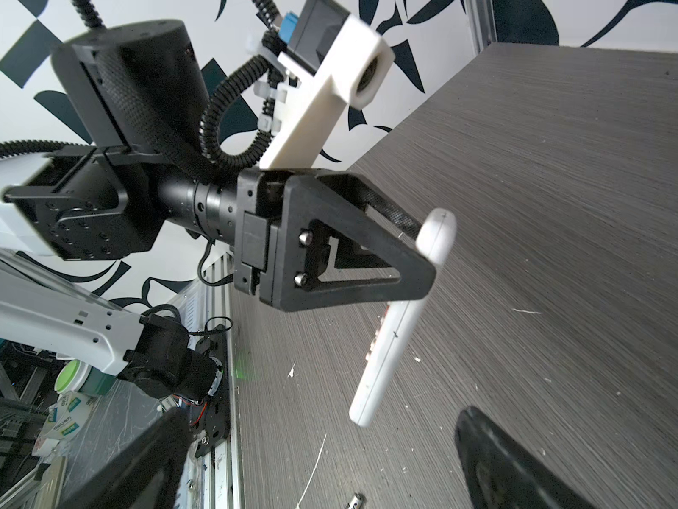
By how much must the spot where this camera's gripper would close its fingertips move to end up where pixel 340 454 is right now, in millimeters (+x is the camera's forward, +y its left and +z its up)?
(212, -7, -151)

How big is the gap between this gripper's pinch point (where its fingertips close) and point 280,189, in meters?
0.104

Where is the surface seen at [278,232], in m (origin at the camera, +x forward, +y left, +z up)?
(0.140, 0.031, 0.010)

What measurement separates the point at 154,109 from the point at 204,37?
1.499 feet

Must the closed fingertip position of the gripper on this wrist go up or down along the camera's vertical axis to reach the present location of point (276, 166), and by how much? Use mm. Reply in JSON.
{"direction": "up", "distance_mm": 95}

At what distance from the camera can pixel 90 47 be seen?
0.435ft

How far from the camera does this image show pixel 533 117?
1.413ft

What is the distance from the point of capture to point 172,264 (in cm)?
66.4

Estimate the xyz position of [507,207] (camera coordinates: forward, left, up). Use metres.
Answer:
(0.368, -0.209, 0.054)

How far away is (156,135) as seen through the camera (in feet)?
0.501

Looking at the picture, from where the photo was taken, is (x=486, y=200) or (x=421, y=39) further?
(x=421, y=39)

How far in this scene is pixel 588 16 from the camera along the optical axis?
0.457 meters

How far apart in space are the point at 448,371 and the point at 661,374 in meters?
0.151

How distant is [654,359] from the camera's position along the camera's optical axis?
0.229 meters

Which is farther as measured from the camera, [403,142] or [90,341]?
[403,142]

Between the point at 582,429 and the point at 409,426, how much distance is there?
0.448 feet

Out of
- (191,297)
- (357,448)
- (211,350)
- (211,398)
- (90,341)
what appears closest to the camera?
(357,448)

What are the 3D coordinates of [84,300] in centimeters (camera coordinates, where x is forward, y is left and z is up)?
(33.8, 31.8, -5.4)

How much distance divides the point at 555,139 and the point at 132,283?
33.18 inches

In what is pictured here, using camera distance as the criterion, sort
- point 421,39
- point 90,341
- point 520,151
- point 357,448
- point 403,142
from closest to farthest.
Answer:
point 357,448, point 90,341, point 520,151, point 403,142, point 421,39

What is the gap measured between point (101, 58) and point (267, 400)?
0.384m

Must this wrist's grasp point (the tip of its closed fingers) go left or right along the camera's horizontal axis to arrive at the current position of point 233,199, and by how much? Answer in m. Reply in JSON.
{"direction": "left", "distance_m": 0.061}

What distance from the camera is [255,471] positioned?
0.344 metres

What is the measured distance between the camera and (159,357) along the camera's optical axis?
1.223 feet

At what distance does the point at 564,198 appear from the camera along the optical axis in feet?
1.106

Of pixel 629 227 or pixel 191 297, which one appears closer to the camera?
pixel 629 227

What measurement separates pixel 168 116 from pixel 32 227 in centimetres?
13.7
